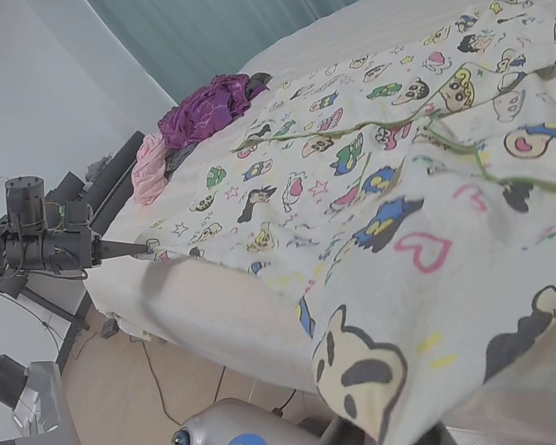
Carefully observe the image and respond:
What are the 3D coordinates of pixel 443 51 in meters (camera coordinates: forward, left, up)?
(0.299, -0.195, 0.226)

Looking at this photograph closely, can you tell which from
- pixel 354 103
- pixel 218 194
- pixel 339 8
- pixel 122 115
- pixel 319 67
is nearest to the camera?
pixel 354 103

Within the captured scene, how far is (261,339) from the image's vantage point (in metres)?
0.254

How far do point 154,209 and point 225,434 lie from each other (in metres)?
0.526

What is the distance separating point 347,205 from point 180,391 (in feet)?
3.386

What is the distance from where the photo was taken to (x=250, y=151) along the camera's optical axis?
507 mm

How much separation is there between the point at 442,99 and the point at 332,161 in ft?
0.430

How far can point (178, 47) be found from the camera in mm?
2178

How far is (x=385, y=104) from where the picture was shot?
12.21 inches

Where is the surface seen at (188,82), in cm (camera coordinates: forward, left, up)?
(245.6, 81.9, 117.0)

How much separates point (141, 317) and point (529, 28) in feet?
2.537

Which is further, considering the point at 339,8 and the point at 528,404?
the point at 339,8

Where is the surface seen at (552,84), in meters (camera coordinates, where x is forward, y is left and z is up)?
(0.161, -0.224, 0.127)

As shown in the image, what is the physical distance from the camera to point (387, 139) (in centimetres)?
26.6

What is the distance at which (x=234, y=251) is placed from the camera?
0.334 meters

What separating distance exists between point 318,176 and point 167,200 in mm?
502

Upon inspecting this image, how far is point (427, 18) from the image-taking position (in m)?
0.460

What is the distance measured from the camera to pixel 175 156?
0.892 meters

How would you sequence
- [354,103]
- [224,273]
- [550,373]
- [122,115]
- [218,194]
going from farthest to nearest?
[122,115], [218,194], [354,103], [224,273], [550,373]

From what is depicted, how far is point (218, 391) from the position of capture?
2.756 ft

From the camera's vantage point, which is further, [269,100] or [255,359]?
[269,100]

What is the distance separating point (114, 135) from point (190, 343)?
2.637 meters

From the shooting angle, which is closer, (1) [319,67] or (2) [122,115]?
(1) [319,67]
